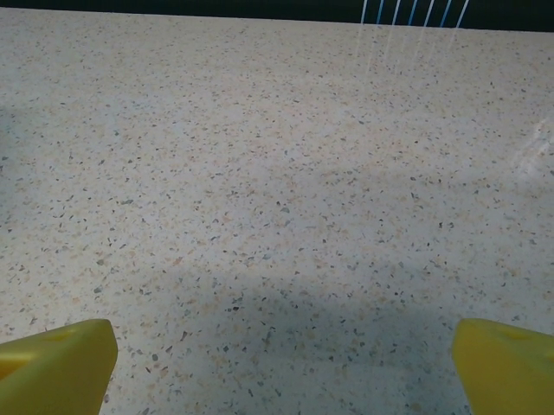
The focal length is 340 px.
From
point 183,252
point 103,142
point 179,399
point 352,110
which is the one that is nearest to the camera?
point 179,399

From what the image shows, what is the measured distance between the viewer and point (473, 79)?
12.11 inches

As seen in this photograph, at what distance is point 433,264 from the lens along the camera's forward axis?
0.187m

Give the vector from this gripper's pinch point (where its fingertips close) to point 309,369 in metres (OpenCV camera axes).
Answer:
(0.013, 0.038, 0.060)

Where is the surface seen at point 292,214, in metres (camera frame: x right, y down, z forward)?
(0.009, 0.002, 0.209)

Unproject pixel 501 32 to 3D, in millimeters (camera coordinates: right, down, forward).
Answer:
(245, -196, 368)

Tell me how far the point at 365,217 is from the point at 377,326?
6.8 cm

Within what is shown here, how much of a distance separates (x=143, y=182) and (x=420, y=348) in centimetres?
19.1

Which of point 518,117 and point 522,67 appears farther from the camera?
point 522,67

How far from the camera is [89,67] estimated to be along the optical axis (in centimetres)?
32.2

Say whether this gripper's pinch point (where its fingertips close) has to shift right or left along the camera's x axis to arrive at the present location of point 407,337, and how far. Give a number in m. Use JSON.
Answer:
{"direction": "right", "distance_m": 0.061}

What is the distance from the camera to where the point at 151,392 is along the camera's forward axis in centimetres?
14.8

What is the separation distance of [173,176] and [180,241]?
2.15 inches

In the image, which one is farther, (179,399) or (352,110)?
(352,110)

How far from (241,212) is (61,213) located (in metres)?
0.113

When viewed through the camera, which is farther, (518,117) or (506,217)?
(518,117)

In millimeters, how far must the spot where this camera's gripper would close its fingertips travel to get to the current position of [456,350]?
49

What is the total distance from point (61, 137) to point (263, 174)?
0.525ft

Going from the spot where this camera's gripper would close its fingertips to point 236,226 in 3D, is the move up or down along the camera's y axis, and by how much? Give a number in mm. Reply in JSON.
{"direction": "up", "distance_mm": 26}

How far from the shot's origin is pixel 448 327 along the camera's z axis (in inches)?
6.51

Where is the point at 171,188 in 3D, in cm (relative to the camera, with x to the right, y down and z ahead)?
(-7.0, -1.5, 22.3)

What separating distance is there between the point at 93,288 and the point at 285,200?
119mm

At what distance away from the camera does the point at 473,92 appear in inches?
11.59

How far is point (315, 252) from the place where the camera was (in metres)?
0.192

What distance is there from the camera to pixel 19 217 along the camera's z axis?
0.208 metres

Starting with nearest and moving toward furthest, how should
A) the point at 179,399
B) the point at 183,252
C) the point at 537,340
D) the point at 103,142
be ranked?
the point at 537,340
the point at 179,399
the point at 183,252
the point at 103,142

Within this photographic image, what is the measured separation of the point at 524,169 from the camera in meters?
0.234
